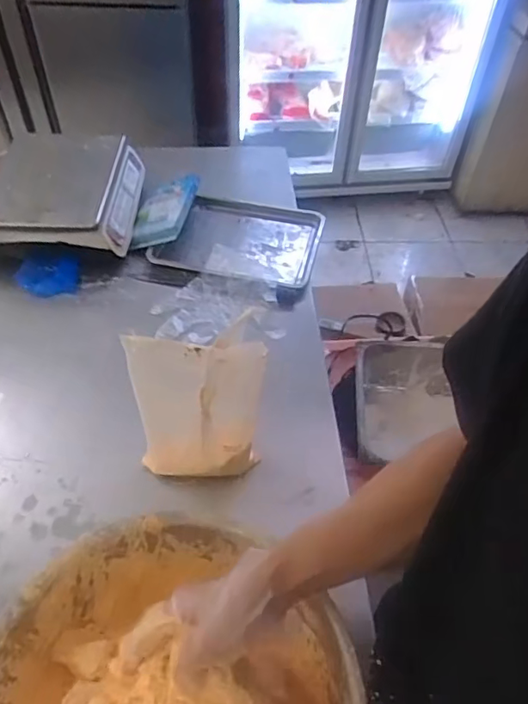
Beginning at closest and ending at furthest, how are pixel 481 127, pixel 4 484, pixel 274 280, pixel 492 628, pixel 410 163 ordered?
1. pixel 492 628
2. pixel 4 484
3. pixel 274 280
4. pixel 481 127
5. pixel 410 163

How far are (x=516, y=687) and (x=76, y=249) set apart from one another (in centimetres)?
91.8

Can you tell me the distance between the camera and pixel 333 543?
0.463 m

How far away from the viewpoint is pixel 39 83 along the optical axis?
65.45 inches

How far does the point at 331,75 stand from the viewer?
6.432 ft

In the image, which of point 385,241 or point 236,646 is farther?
point 385,241

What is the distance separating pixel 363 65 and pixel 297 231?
968 mm

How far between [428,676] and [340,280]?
1.930 meters

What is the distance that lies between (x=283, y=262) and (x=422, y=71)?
4.230 ft

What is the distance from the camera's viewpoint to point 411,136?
218.0cm

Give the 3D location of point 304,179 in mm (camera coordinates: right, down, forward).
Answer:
(175, -740, 2291)

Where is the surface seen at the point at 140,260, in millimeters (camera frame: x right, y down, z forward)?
(-236, -175, 1021)

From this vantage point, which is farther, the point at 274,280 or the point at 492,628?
the point at 274,280

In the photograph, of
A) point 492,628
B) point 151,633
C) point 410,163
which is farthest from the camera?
point 410,163

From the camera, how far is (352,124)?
200.5cm

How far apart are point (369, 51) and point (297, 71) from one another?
344mm

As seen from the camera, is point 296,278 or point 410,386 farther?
point 410,386

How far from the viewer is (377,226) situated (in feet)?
7.491

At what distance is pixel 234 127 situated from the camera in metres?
2.167

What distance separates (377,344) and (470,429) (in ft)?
2.609

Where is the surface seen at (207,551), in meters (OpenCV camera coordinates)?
(-0.064, 0.227, 0.607)

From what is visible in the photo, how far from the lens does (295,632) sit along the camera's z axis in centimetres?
60.0

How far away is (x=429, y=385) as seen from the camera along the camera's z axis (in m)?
1.282
